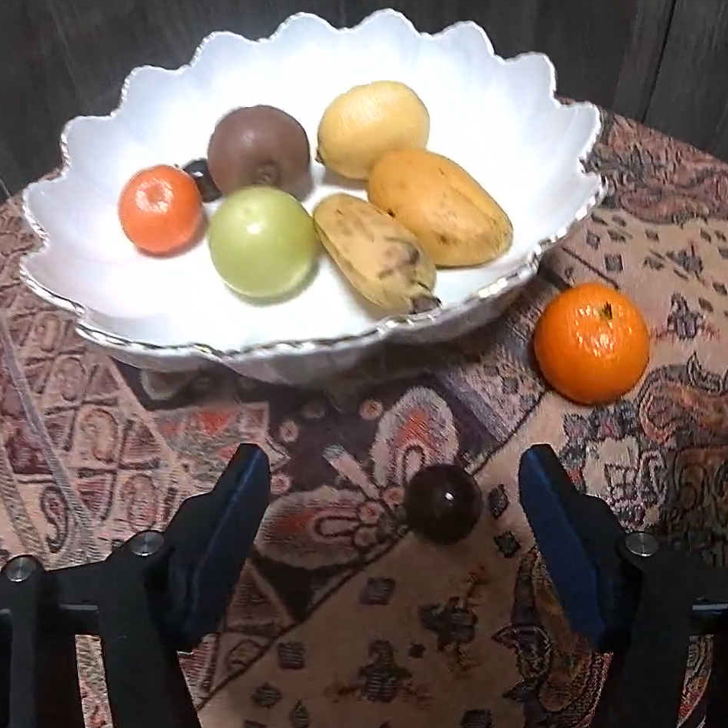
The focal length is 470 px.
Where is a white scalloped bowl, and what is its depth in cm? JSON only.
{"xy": [159, 313], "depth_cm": 19.6}
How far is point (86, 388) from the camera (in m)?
0.19
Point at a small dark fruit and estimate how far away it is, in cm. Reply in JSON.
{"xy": [261, 144], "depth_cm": 21.1}
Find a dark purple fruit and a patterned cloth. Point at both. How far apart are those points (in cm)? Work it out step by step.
Dark purple fruit: at (443, 503), depth ~ 14.2 cm
Patterned cloth: at (375, 665), depth ~ 12.6 cm
Gap across the image ~ 5.9 cm
Depth gap = 14.2 - 12.6 = 1.6 cm
Total distance = sqrt(gap across the image**2 + depth gap**2) = sqrt(5.9**2 + 1.6**2) = 6.1 cm
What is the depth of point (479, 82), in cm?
25.5
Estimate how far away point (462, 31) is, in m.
0.26
